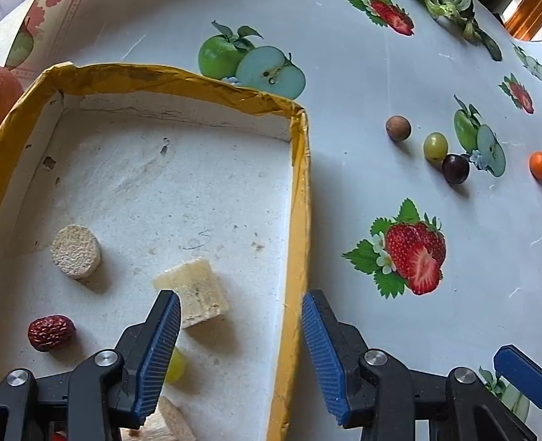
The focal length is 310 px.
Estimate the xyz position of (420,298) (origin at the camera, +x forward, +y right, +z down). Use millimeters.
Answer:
(206, 110, 56)

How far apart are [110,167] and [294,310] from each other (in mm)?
147

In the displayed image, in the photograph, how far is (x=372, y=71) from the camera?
259 mm

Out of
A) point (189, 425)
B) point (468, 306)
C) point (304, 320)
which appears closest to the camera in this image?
point (304, 320)

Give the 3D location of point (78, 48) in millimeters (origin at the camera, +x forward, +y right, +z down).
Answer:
(210, -167, -154)

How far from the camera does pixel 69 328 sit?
0.139 metres

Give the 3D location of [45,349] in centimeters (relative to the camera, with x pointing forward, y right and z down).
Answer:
(13.0, -12.3, 7.3)

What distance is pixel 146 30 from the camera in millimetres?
224

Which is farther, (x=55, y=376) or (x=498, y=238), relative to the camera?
(x=498, y=238)

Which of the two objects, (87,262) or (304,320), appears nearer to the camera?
(304,320)

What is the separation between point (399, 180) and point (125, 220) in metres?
0.205

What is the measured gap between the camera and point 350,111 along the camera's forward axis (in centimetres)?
24.6

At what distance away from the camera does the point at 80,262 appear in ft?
0.496

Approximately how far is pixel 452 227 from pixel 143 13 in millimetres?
334

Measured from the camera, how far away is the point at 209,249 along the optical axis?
0.606 ft

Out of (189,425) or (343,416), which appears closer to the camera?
(343,416)

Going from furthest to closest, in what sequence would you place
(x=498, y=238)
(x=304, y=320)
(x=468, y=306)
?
(x=498, y=238), (x=468, y=306), (x=304, y=320)

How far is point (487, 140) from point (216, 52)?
29.4 cm

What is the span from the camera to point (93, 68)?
6.47 inches

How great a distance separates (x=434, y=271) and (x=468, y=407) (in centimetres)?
17.7

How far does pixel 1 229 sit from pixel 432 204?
12.55 inches

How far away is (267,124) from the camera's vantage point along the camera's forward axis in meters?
0.209

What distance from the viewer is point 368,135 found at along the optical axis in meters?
0.244
